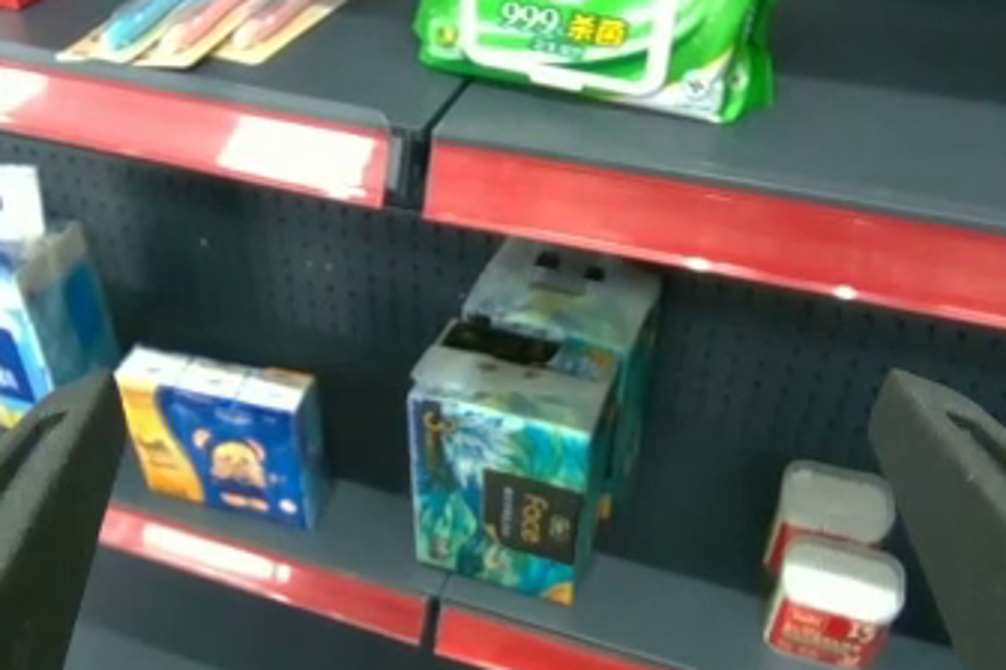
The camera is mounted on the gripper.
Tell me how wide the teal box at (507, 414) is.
About 13.3 cm.
